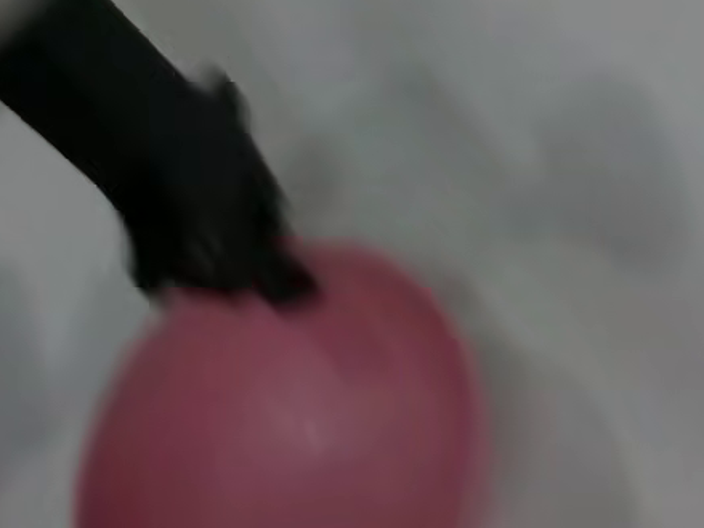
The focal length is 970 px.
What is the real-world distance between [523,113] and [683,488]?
19.4 centimetres

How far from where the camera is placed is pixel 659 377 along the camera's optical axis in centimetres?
38.3

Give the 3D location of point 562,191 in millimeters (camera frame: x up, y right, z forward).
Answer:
(33, 95, 439)

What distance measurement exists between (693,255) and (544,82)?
0.119m

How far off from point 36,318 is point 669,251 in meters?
0.301

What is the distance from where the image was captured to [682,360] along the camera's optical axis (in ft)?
1.264

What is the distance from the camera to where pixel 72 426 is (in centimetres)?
44.4

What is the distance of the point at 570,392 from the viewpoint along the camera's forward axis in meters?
0.388

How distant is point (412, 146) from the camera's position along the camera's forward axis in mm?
476

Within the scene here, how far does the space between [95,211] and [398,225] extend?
0.167 meters

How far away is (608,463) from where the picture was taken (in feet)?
1.215

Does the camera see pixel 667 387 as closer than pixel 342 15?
Yes

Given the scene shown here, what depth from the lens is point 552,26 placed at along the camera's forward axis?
49.2 cm

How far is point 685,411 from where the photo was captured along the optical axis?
374 mm

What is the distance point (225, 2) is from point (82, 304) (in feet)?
0.664

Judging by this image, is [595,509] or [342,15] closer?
[595,509]

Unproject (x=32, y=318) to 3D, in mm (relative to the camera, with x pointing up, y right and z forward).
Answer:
(-27, -157, 484)

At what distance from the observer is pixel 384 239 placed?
1.479 ft

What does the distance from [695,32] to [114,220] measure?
11.94 inches

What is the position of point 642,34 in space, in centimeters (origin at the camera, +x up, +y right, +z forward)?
(11.2, 14.2, 47.5)

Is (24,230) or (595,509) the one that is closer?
(595,509)
